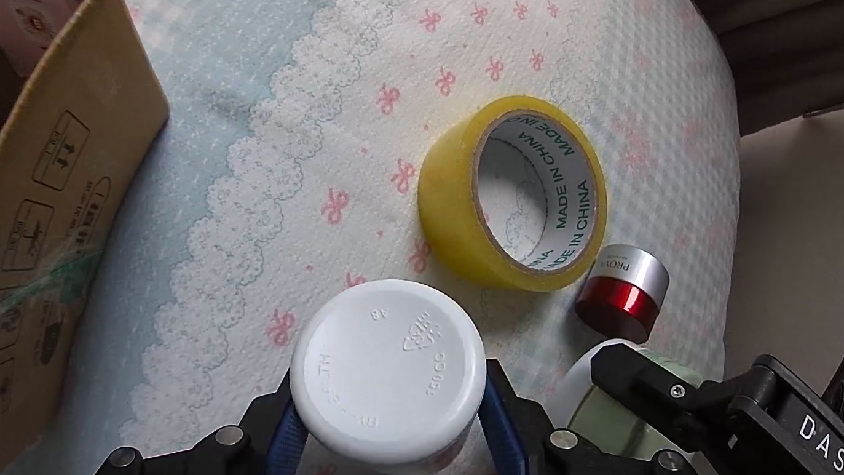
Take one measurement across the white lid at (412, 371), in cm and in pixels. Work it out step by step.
Actual size ≈ 5.0 cm
Opposite edges: (289, 371), (485, 371)
Size in pixels = 485 − 289 = 196 px
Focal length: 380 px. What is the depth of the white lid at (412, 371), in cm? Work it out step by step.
Distance = focal length × actual size / size in pixels = 380 × 5.0 / 196 = 9.7 cm
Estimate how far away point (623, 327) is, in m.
0.204
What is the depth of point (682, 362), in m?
0.273
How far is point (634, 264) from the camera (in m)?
0.194
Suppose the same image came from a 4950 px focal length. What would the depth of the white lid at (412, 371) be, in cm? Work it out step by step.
Distance = focal length × actual size / size in pixels = 4950 × 5.0 / 196 = 126.3 cm
